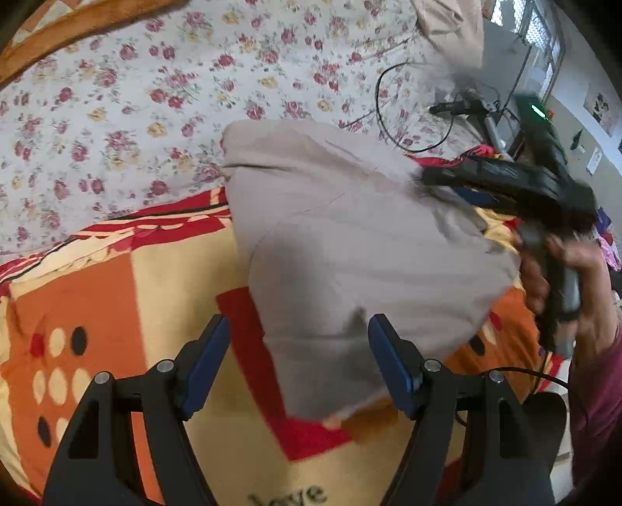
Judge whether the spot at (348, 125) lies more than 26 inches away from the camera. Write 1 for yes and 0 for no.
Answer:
0
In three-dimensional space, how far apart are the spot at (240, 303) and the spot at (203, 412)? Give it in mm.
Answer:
104 millimetres
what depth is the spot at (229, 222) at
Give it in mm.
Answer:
289 millimetres
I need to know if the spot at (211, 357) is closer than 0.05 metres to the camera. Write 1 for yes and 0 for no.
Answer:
0
